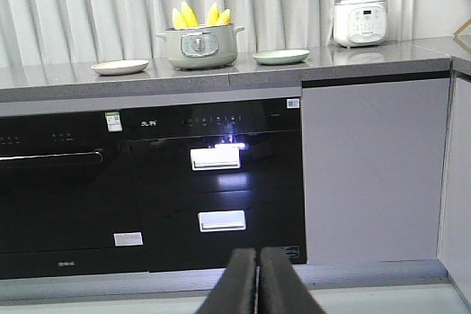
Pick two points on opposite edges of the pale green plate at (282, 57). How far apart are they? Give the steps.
Real size ≈ 17.3 cm
Endpoints: (253, 57), (306, 57)
Size in the image = 306 − 253 = 53 px
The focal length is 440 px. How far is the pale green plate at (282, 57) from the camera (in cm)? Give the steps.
Distance from the camera = focal length × real size / size in the image = 440 × 17.3 / 53 = 143.6 cm
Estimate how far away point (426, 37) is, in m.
1.932
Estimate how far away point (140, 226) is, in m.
1.620
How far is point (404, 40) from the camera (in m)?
1.924
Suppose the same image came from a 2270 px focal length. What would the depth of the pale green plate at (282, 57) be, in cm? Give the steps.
Distance from the camera = focal length × real size / size in the image = 2270 × 17.3 / 53 = 741.0 cm
